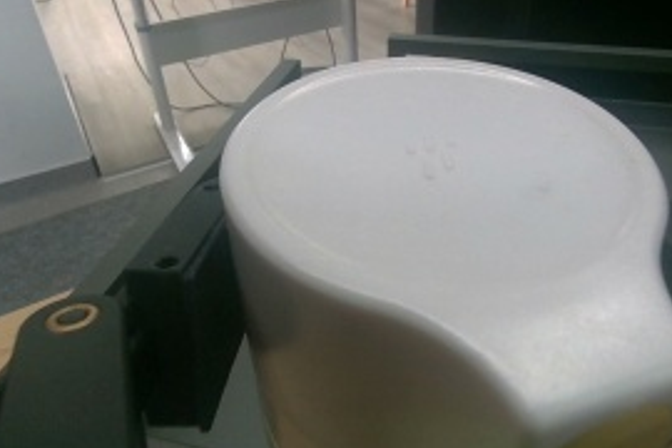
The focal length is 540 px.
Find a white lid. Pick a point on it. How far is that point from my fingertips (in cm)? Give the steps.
Where the fingertips would meet: at (419, 211), depth ≈ 11.4 cm
White lid: at (444, 200), depth ≈ 7.0 cm
Ahead = object depth - fingertip depth = 7.0 - 11.4 = -4.4 cm
Right of the fingertips ≈ 0.0 cm
Down from the fingertips ≈ -0.4 cm
Total distance = √(ahead² + right² + down²) = √((-4.4)² + 0.0² + (-0.4)²) = 4.4 cm
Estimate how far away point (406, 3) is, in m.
3.125
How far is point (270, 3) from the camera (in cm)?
196.8
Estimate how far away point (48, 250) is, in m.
1.486
